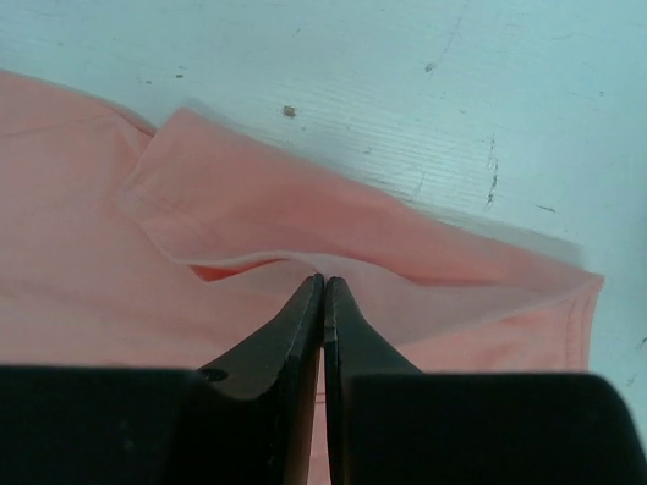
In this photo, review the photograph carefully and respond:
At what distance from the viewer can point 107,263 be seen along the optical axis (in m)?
0.247

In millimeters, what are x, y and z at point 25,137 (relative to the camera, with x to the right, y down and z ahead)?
(-145, -51, 237)

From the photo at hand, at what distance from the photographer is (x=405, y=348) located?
0.248m

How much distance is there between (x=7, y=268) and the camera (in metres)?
0.247

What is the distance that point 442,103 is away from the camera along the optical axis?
239mm

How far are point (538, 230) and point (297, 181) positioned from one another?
13.0cm

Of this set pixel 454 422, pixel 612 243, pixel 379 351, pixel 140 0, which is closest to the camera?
pixel 454 422

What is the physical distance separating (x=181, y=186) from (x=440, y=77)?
0.458 feet

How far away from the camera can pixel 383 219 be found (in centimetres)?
23.9

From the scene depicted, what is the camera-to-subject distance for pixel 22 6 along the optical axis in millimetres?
228

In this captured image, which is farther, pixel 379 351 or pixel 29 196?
pixel 29 196

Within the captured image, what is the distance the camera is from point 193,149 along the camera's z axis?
23.5 cm

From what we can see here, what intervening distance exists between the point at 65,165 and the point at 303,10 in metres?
0.139

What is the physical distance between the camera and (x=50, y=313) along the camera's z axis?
251 millimetres

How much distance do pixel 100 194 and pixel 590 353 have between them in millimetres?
275

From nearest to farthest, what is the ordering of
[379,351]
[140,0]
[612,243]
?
1. [379,351]
2. [140,0]
3. [612,243]

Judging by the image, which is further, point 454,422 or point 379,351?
point 379,351

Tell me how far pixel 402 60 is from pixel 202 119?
0.339 ft

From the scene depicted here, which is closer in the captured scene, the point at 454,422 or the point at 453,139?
the point at 454,422

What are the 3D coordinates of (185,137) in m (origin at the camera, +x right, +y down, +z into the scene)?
(-0.067, -0.051, 0.235)

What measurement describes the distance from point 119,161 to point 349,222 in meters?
0.118

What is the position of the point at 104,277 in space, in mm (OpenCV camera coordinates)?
(-111, 18, 248)

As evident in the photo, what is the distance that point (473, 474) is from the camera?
0.102ft
